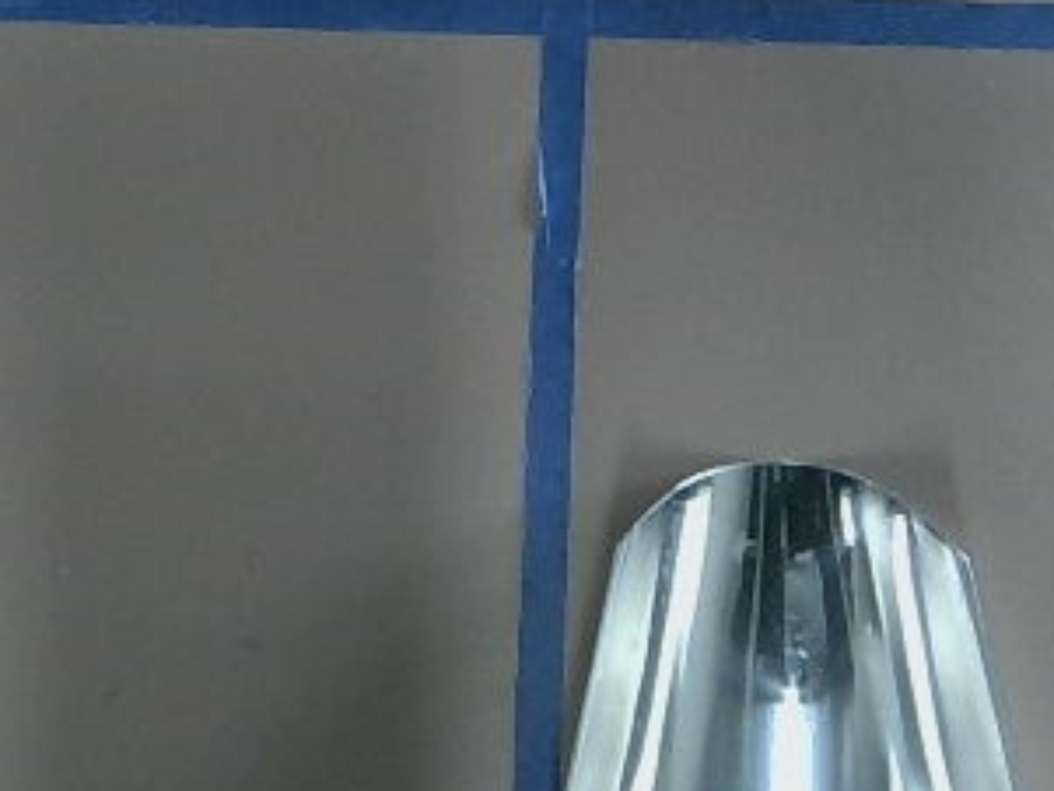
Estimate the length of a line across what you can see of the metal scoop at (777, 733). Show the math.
Physical size ≈ 8.3 cm
Edge pixels: (579, 733), (999, 733)
Size in pixels = 999 − 579 = 420 px
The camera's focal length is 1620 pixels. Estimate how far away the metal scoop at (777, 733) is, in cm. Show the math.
Depth = focal length × physical size ÷ size in pixels = 1620 × 8.3 ÷ 420 = 32.0 cm
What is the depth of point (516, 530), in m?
0.344
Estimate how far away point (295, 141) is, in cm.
34.8
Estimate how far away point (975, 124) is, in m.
0.340
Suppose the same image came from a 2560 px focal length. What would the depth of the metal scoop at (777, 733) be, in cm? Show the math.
Depth = focal length × physical size ÷ size in pixels = 2560 × 8.3 ÷ 420 = 50.6 cm
